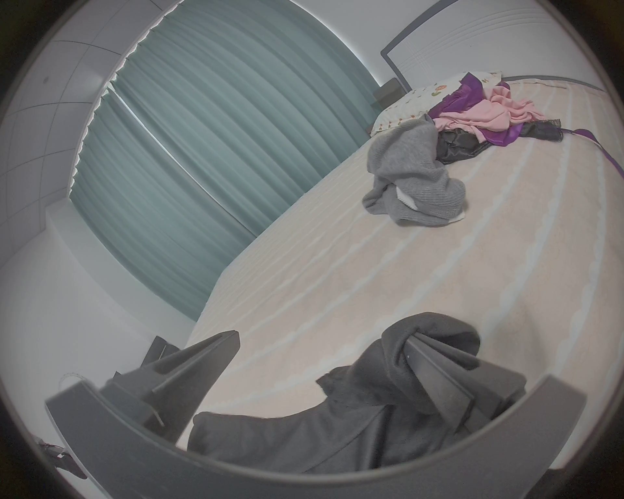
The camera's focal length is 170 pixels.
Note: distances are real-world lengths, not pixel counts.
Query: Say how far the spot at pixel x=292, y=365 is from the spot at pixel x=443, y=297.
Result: 21.1cm
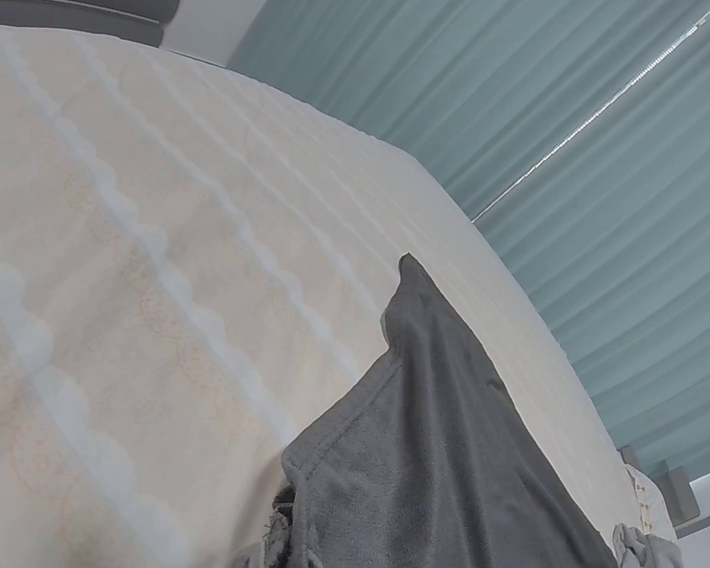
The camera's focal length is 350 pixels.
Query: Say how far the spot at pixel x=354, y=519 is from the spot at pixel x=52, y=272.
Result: 16.9cm
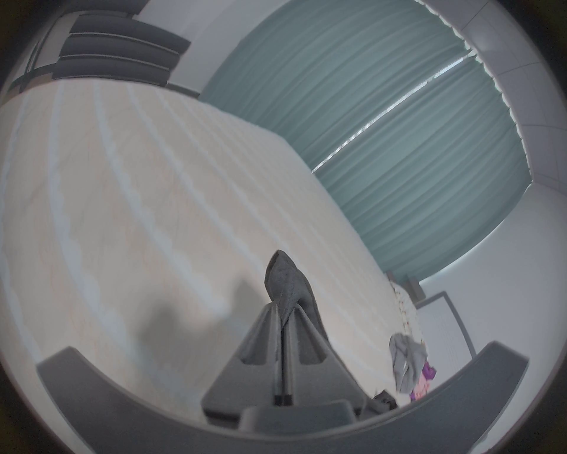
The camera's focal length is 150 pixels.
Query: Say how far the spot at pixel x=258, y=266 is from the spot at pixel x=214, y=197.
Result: 11.4cm
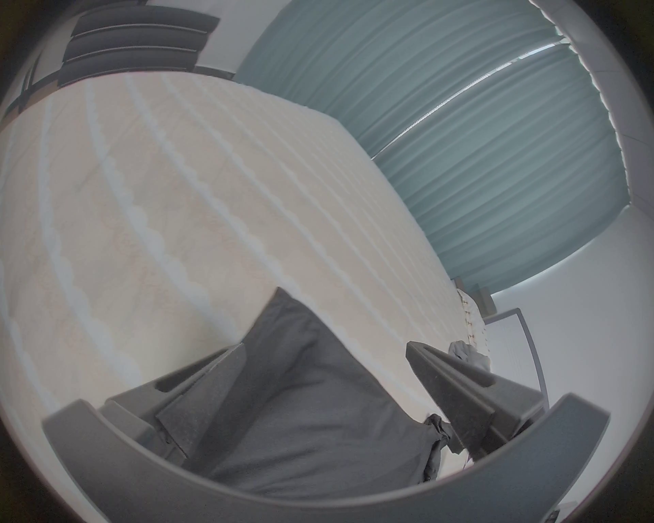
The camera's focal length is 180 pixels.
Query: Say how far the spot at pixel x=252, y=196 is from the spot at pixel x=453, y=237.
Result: 159.2cm
